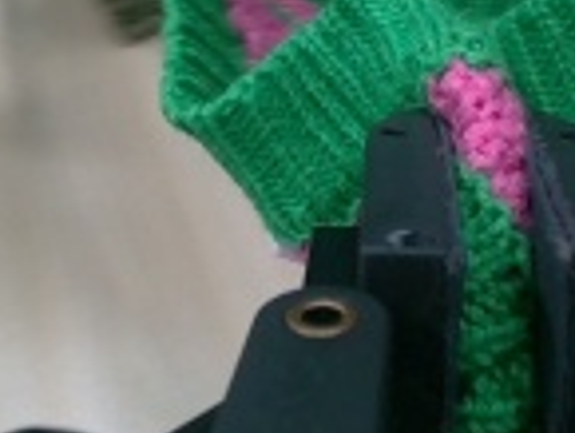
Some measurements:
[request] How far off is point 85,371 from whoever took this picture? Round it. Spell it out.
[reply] thirty centimetres
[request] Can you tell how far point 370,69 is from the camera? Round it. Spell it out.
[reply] eleven centimetres
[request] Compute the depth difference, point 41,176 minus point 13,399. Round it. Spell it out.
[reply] six centimetres
